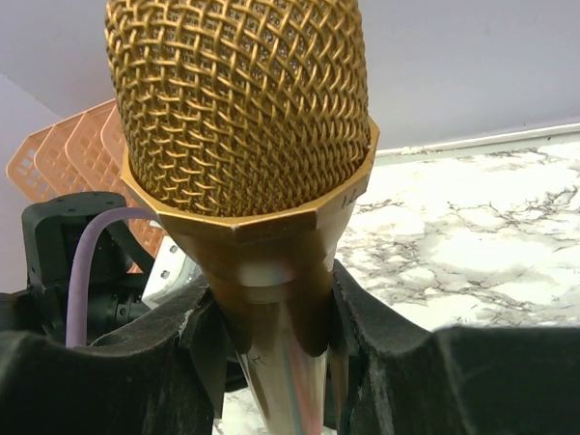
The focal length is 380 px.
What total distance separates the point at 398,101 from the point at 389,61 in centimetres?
7.0

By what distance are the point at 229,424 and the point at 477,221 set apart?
42.1cm

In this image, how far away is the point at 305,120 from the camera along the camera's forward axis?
7.0 centimetres

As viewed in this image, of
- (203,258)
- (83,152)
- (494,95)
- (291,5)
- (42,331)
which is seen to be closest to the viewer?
(291,5)

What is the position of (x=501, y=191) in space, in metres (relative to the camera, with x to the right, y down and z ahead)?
(0.280, -0.034, 0.490)

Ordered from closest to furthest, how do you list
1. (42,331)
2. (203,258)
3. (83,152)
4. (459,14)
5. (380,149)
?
(203,258) → (42,331) → (459,14) → (83,152) → (380,149)

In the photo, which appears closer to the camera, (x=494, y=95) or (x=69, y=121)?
(x=494, y=95)

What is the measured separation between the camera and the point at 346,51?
72 millimetres

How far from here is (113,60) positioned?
6.9 cm

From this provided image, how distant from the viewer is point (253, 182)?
2.88 inches

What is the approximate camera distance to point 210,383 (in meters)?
0.094

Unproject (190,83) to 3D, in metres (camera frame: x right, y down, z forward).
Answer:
(-0.017, -0.023, 0.065)

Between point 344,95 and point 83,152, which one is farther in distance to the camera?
point 83,152

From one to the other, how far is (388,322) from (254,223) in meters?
0.037

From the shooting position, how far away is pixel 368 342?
68mm

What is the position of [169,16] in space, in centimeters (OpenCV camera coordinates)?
(-2.0, -3.3, 6.3)

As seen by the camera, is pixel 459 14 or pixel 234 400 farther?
pixel 234 400

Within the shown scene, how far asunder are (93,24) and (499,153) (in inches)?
23.96

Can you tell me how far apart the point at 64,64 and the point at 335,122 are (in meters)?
0.715

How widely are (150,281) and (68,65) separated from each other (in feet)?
1.833

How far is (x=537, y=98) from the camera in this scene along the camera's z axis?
486 millimetres

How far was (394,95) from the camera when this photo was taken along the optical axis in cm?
53.5

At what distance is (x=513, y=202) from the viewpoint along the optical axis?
18.70 inches
